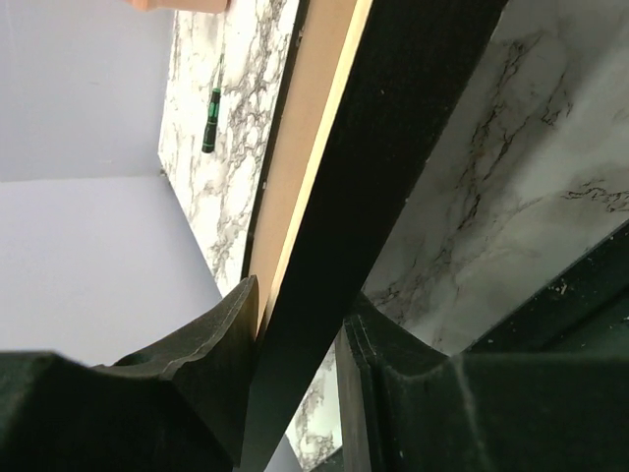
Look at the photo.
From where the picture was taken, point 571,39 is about 21.1 cm away.
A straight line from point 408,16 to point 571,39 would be 20.1 cm long.
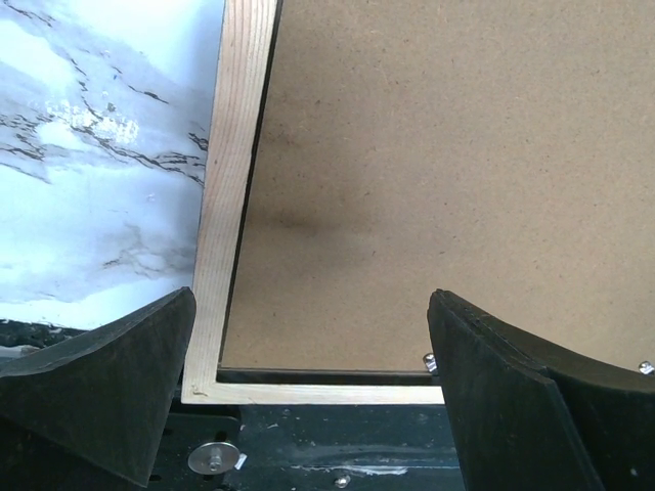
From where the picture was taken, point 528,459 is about 7.7 cm away.
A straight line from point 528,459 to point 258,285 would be 13.6 cm long.
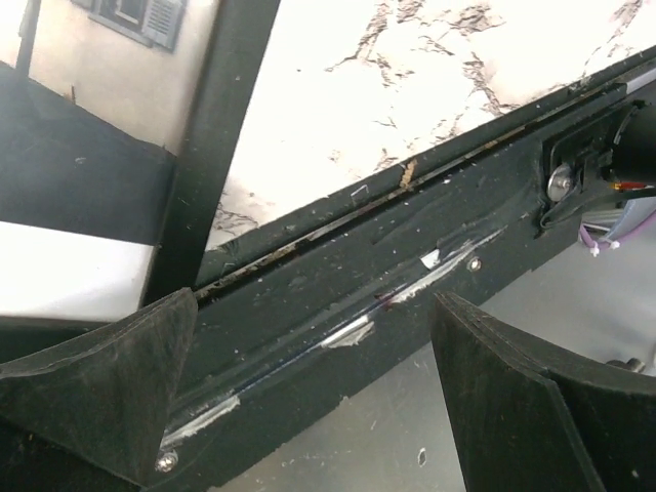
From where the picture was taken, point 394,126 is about 22.4 cm away.
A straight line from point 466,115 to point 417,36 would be 6.2 cm long.
